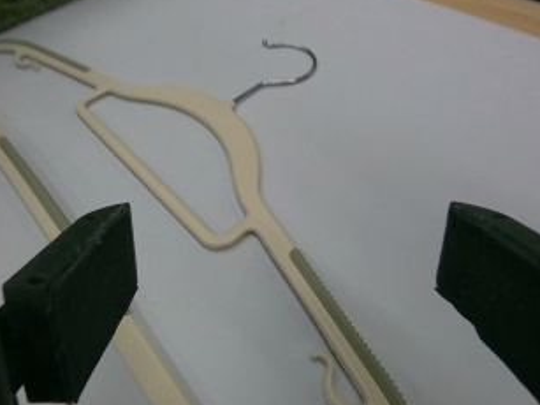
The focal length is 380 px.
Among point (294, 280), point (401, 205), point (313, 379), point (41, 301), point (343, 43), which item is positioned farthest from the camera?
point (343, 43)

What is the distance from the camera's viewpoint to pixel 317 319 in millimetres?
160

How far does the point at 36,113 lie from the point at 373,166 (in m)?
0.216

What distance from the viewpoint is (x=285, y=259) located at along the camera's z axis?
176mm

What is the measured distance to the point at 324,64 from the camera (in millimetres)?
263

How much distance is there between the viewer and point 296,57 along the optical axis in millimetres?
269

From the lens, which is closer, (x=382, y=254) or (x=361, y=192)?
(x=382, y=254)

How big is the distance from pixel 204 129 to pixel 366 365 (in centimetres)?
15.4

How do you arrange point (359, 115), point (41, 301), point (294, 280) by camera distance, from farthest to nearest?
1. point (359, 115)
2. point (294, 280)
3. point (41, 301)

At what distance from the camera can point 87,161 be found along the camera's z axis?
0.217 metres

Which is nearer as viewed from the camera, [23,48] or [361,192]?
[361,192]

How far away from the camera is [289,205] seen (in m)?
0.195

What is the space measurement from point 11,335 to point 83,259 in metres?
0.017

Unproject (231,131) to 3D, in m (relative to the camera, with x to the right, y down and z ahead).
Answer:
(-0.023, -0.042, 0.226)

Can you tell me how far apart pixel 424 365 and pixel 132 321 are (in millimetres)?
118

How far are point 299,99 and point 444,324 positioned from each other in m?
0.152

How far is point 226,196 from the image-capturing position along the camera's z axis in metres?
0.199

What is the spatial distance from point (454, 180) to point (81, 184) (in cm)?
19.9

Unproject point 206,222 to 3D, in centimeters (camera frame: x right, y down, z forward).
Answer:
(-3.2, 1.0, 18.9)

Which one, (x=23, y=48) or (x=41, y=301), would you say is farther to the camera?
(x=23, y=48)

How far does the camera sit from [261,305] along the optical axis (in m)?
0.164

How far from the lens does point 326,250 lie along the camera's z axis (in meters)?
0.179

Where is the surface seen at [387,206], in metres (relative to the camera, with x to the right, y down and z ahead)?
(0.058, 0.002, 0.192)
